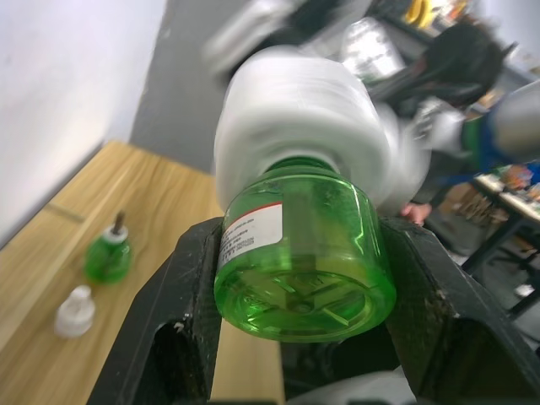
Query: Does the bottle fit in 6 centimeters of space side to side? Write 1 for yes and 0 for no.
Result: 1
Query: Which is nearer to the camera, would you say: the white cap or the bottle?
Result: the bottle
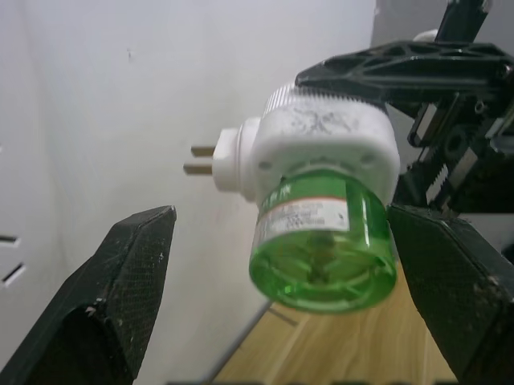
Query: Does the green liquid bottle fit in 2.2 centimeters of space side to side? Write 1 for yes and 0 for no.
Result: 0
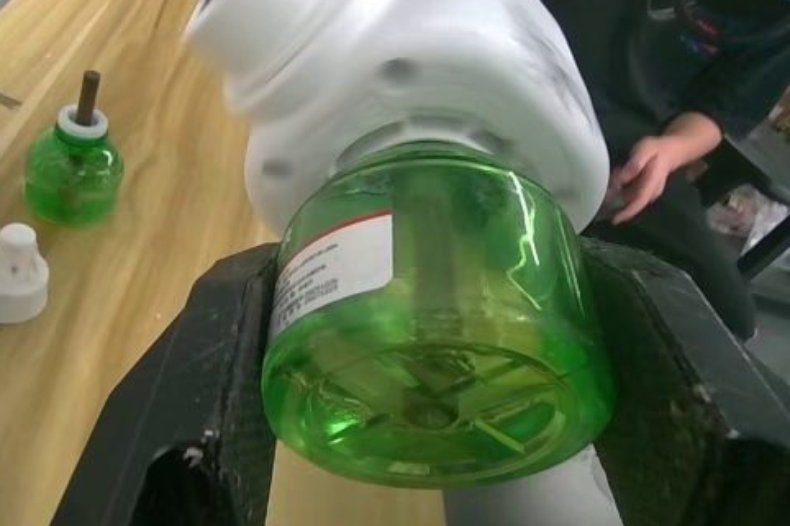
Query: Does the green bottle fit in 7 centimeters of space side to side? Write 1 for yes and 0 for no.
Result: 1
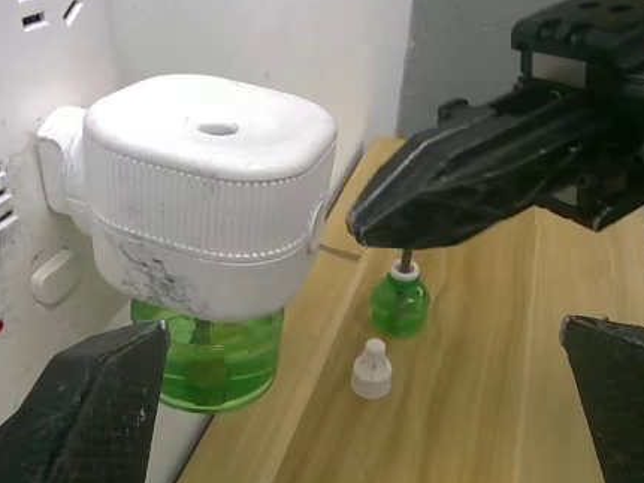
Query: Does the white cap fit in 6 centimeters of space side to side? Write 1 for yes and 0 for no.
Result: 1
